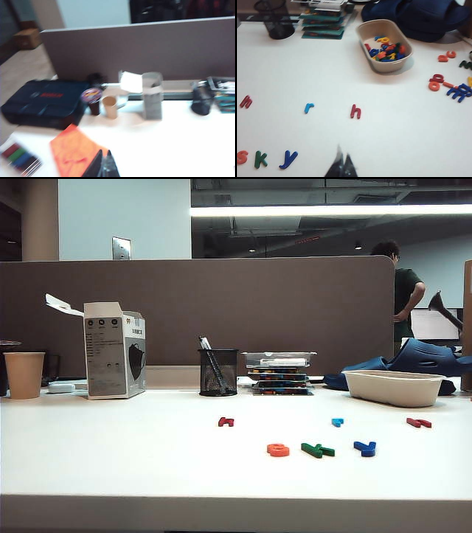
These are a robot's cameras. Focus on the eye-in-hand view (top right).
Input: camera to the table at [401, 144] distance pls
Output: 13.7in.
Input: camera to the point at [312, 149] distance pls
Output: 14.0in.
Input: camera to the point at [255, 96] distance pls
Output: 18.0in.
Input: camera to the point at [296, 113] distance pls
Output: 16.3in.
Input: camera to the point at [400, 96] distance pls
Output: 16.5in.
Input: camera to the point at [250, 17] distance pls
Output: 28.5in.
